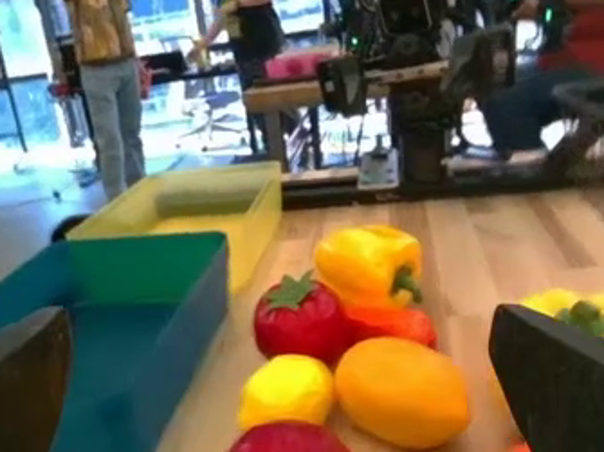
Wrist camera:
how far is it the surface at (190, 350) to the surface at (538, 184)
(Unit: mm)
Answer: 507
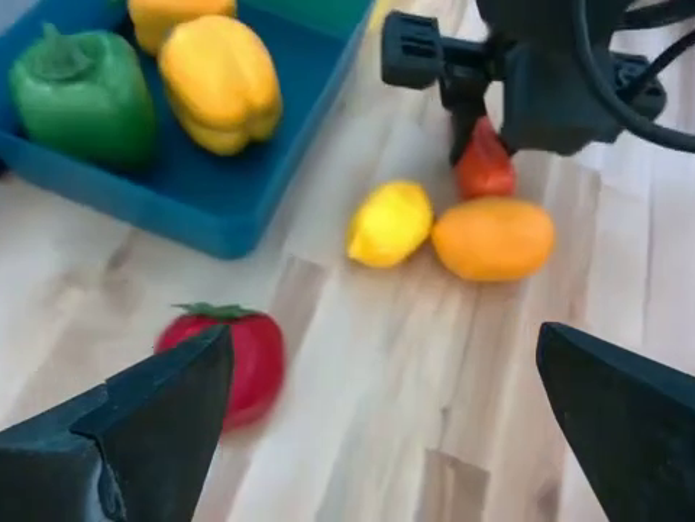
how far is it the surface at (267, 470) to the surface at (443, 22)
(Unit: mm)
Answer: 415
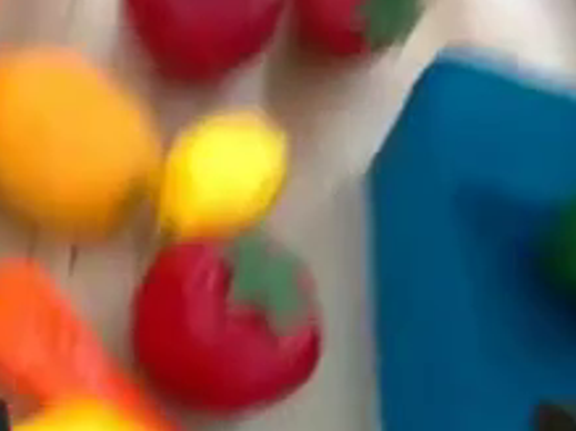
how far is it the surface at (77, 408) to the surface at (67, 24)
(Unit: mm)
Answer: 213
